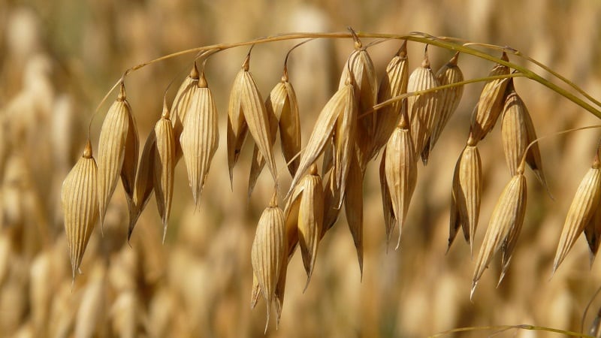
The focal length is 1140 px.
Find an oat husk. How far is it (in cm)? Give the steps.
Position in the image: (117, 151)
Edge pixels: (101, 224), (122, 83)
Size in the image = √((122 - 101)² + (224 - 83)²) = 143 px
Actual size ≈ 2.4 cm
Depth = focal length · actual size / size in the image = 1140 · 2.4 / 143 = 19.1 cm
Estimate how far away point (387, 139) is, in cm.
19.3
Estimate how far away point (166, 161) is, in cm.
19.4
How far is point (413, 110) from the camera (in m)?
0.193
